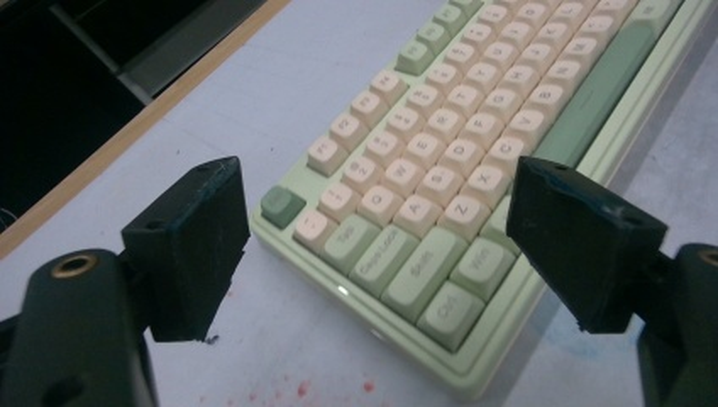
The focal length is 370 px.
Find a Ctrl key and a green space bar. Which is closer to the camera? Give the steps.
Ctrl key: at (454, 309), depth ~ 13.9 cm
Green space bar: at (569, 138), depth ~ 16.3 cm
Depths: 13.9 < 16.3
Closer to the camera: Ctrl key
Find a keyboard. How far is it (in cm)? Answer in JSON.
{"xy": [519, 78], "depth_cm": 19.1}
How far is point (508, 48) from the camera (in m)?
0.206
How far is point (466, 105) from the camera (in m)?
0.193
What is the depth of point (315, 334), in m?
0.183
